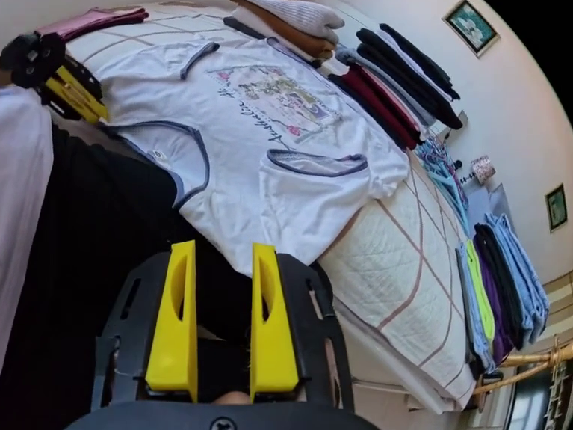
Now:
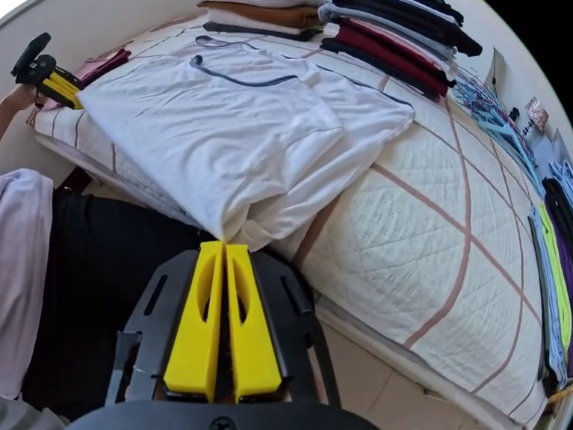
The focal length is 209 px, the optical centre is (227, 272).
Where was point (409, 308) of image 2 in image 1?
[386, 300]
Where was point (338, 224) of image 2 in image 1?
[355, 234]
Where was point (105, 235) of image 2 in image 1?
[141, 193]
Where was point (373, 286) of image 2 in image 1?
[366, 282]
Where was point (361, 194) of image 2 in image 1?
[369, 215]
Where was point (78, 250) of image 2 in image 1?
[98, 204]
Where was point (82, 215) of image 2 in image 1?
[104, 161]
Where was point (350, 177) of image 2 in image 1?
[364, 201]
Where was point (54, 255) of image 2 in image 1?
[54, 204]
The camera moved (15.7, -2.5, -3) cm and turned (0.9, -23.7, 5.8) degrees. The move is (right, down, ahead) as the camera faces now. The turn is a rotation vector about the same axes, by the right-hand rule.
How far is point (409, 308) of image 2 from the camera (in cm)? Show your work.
Same point in image 1: (386, 300)
Lens distortion: too large to triangulate
Estimated depth ≈ 19.4 cm
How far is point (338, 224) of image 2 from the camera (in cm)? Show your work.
Same point in image 1: (355, 234)
Lens distortion: too large to triangulate
Estimated depth ≈ 20.8 cm
